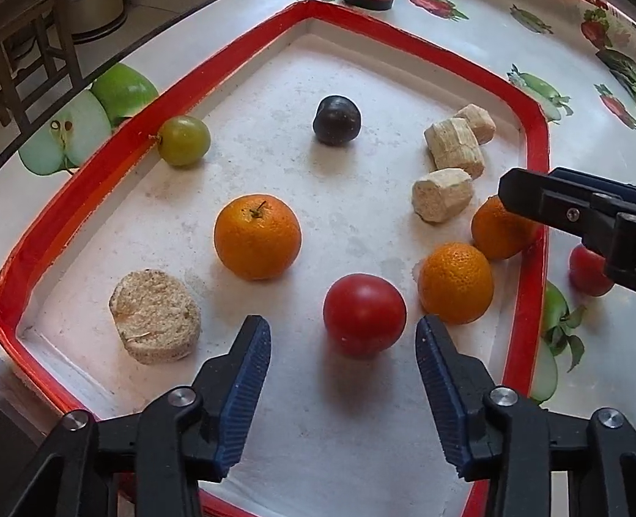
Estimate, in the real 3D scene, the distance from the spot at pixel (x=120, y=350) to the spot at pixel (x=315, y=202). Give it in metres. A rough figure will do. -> 0.12 meters.
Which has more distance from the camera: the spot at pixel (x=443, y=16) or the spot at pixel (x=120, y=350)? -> The spot at pixel (x=443, y=16).
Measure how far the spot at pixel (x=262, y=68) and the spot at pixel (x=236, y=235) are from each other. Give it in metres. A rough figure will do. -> 0.16 meters.
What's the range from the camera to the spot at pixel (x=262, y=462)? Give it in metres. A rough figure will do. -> 0.13 meters.
